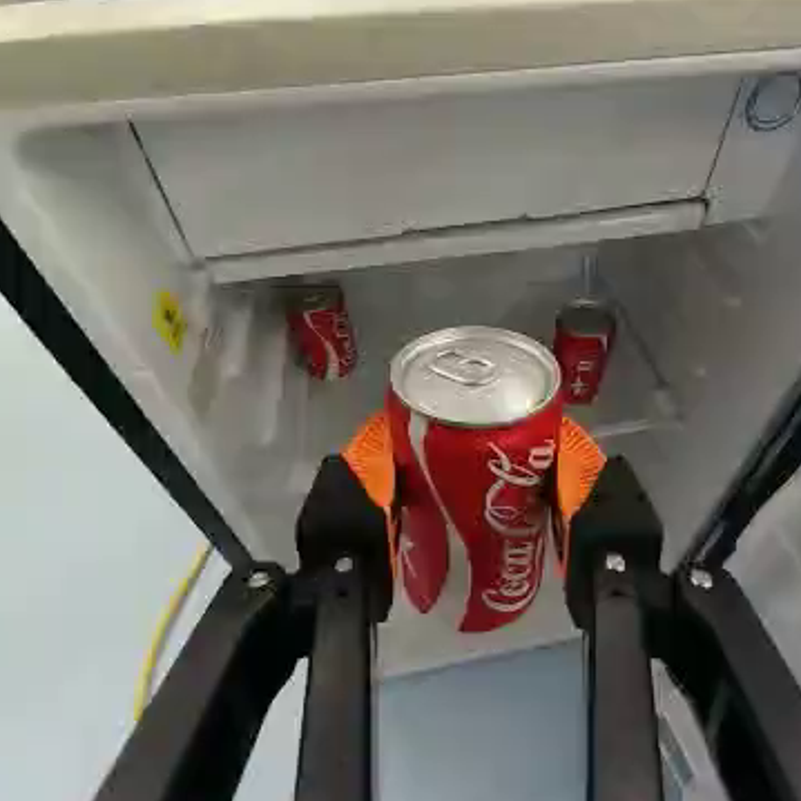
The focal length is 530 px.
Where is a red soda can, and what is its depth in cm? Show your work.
Pixel: (585, 322)
Edge pixels: (584, 300), (584, 402)
Apparent size = 402 - 300 = 102 px
Real size ≈ 10.6 cm
Depth = focal length × real size / apparent size = 530 × 10.6 / 102 = 55.1 cm
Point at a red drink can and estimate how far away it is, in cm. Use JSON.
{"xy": [471, 400], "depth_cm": 16.4}
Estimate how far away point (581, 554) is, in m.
0.131
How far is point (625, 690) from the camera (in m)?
0.099
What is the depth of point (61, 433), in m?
1.020
